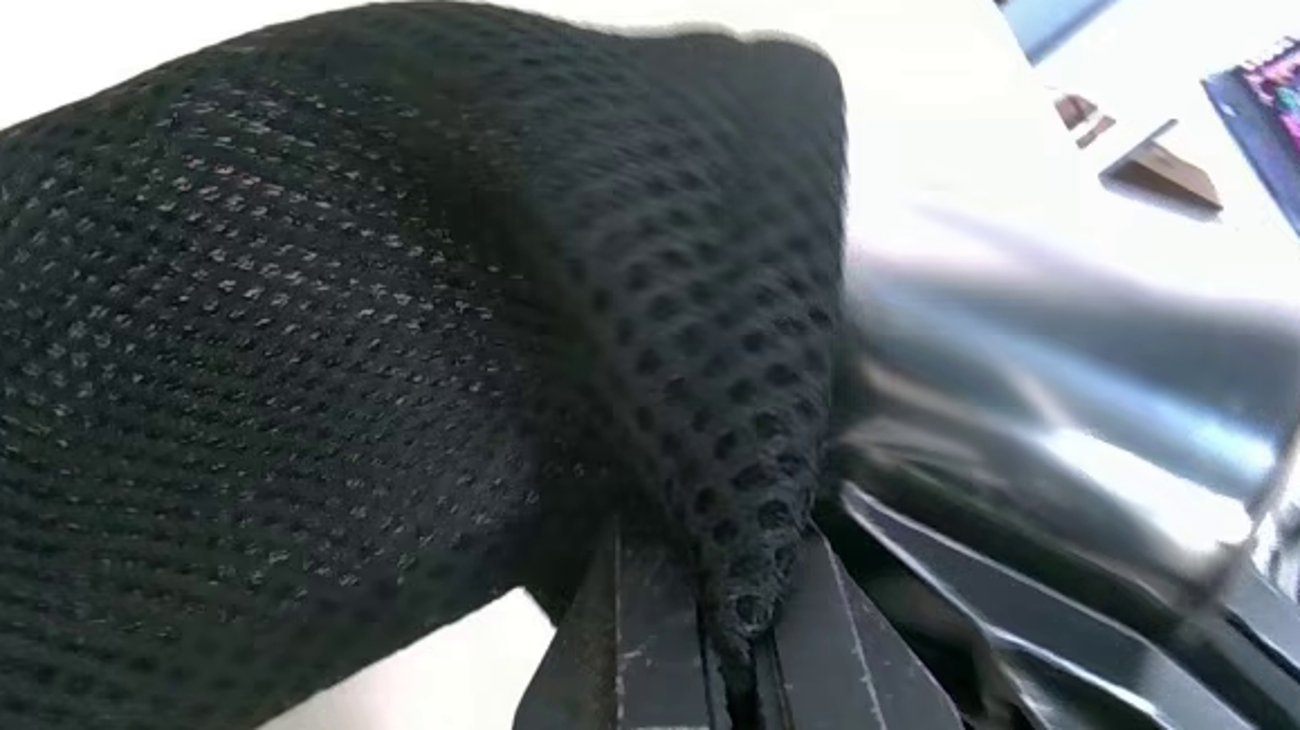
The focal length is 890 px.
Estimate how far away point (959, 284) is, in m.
0.095
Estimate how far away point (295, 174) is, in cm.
9.3
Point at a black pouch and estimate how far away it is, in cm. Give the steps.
Location: (299, 378)
Edge pixels: (239, 36), (410, 643)
Size in pixels = √((410 - 239)² + (643 - 36)²) = 631 px
Physical size ≈ 6.9 cm
Distance = focal length · physical size / size in pixels = 890 · 6.9 / 631 = 9.7 cm
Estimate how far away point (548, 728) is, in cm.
6.2
